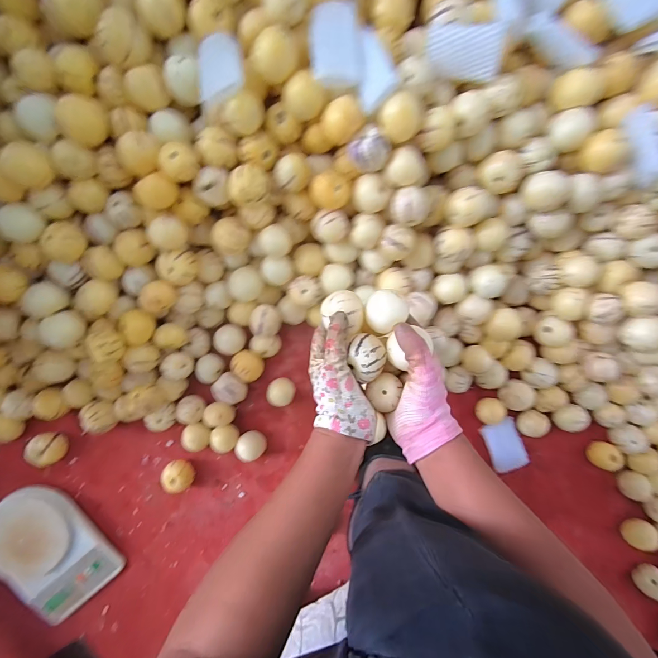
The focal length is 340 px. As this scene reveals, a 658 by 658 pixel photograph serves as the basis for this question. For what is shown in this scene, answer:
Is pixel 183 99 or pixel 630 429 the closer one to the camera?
pixel 183 99

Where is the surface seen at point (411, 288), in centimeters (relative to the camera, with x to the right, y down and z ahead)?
(13.1, -6.3, 53.1)

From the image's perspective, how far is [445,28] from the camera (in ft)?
1.290

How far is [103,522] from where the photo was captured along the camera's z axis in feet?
1.995

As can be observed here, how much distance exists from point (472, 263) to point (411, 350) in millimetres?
282

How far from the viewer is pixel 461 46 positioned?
0.396 m

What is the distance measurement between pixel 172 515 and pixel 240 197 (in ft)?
1.853

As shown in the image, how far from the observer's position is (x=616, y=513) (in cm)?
60.2

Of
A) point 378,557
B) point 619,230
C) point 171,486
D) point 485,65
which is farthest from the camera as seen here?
point 171,486

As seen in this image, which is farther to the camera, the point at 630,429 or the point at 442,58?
the point at 630,429

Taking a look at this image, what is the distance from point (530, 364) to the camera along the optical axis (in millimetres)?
576

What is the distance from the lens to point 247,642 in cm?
23.9

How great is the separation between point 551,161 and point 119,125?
568 mm

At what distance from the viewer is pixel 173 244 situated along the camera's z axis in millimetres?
482

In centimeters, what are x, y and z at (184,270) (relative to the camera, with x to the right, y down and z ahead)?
(-21.4, -8.7, 50.2)

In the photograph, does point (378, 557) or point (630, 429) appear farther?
point (630, 429)

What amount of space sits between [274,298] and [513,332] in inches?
15.55

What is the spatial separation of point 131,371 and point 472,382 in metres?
0.574

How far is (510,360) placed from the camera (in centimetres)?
58.3

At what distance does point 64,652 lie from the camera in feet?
1.976

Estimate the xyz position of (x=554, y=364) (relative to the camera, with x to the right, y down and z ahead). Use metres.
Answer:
(0.390, 0.061, 0.575)

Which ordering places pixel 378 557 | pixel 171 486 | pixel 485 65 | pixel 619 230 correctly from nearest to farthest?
pixel 378 557, pixel 485 65, pixel 619 230, pixel 171 486

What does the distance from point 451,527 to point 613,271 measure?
462 millimetres
